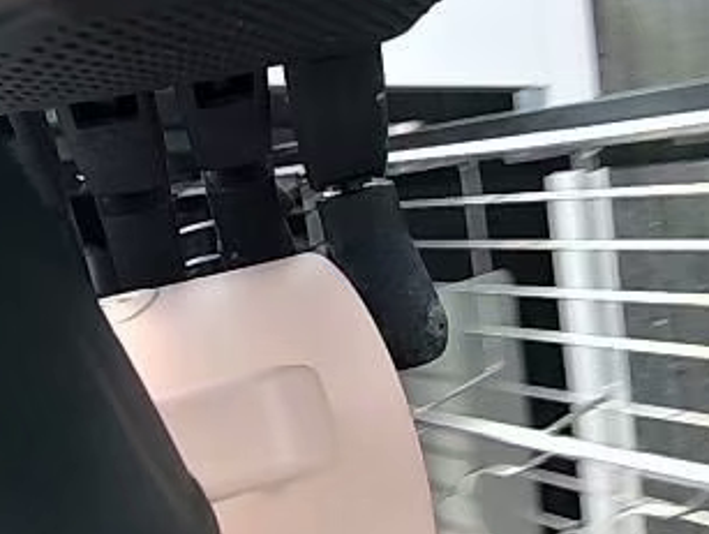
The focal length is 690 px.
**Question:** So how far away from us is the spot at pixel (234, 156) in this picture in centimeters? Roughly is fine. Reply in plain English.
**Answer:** Close to 13 centimetres.

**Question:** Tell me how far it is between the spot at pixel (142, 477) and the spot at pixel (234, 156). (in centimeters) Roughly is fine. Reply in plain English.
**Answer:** About 8 centimetres.

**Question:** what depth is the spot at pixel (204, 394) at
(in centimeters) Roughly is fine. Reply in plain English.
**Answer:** 10 centimetres or so.

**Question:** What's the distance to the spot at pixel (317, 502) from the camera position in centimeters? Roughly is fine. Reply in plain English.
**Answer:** Roughly 10 centimetres from the viewpoint.

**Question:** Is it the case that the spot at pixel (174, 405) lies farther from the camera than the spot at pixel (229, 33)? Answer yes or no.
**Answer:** Yes

